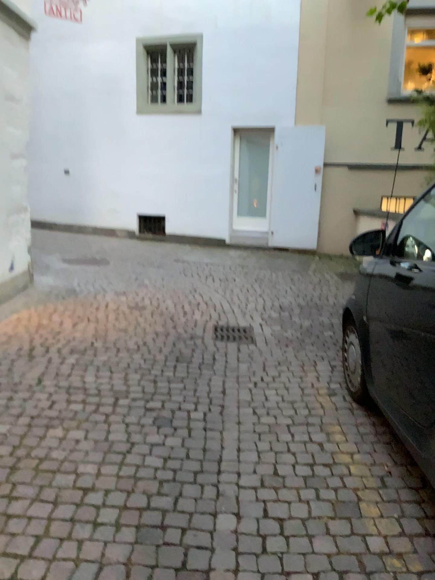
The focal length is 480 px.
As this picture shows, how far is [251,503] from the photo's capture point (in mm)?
2072

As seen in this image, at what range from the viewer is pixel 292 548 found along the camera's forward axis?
183 cm

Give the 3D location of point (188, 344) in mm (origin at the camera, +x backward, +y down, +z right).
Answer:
(-3955, 496, -233)

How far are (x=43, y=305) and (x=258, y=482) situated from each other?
10.7 ft

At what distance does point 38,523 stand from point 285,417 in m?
1.46

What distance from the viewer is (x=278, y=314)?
4.90m

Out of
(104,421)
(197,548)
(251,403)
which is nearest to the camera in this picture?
(197,548)

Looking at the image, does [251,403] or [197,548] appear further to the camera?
[251,403]

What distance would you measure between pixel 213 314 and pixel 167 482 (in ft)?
8.87

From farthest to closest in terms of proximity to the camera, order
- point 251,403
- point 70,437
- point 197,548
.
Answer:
point 251,403 > point 70,437 > point 197,548

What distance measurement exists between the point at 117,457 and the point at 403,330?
1450 millimetres

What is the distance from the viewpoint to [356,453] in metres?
2.43

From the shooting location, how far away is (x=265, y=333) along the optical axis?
4.32m

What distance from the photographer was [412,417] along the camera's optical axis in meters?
2.08

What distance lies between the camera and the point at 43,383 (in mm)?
3080

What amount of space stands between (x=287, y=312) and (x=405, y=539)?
10.5 ft

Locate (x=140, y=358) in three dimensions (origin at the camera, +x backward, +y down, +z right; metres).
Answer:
(-3.60, 0.55, -0.57)

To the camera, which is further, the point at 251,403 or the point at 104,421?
the point at 251,403

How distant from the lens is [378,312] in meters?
2.29

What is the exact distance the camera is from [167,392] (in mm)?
3076

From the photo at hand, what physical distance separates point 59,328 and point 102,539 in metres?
2.55

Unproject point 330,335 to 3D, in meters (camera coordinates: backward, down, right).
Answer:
(-4.29, 0.46, 1.01)
